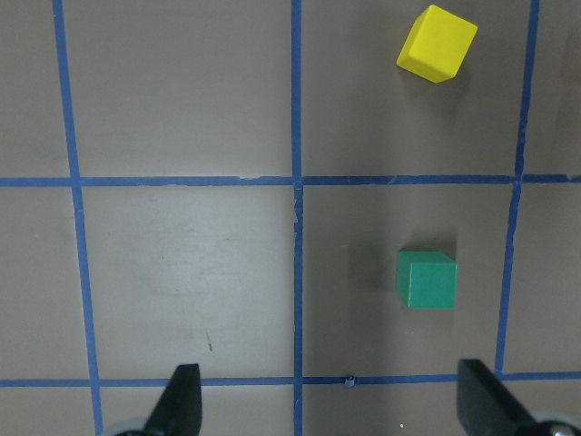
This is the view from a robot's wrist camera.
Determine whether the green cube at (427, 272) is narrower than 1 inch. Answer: No.
